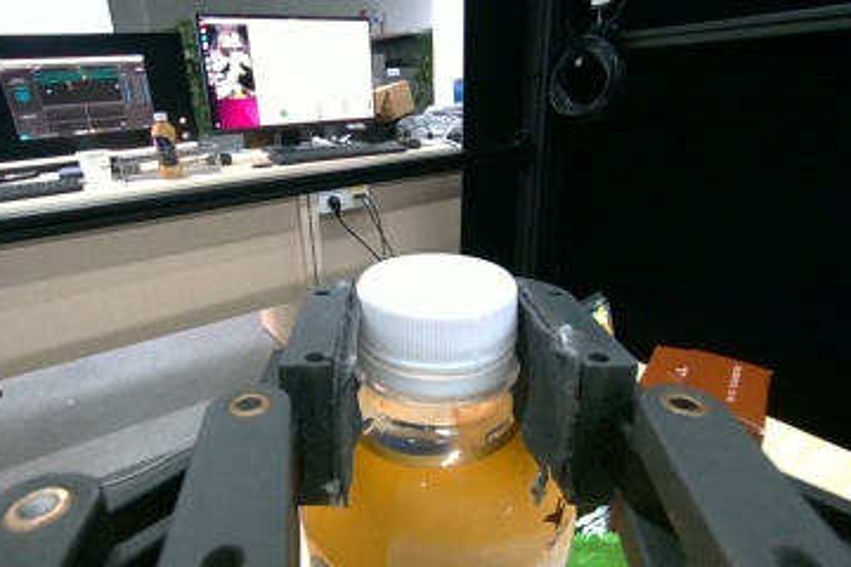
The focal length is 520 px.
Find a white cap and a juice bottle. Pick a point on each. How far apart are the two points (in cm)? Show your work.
White cap: pixel (438, 298), depth ≈ 9.2 cm
Juice bottle: pixel (457, 502), depth ≈ 8.8 cm
Difference across the image ≈ 3.5 cm
Depth difference = 9.2 - 8.8 = 0.4 cm
Distance = √(difference across the image² + depth difference²) = √(3.5² + 0.4²) = 3.5 cm
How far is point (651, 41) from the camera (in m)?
1.045
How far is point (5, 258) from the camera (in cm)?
119.9
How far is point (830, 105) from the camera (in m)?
0.862
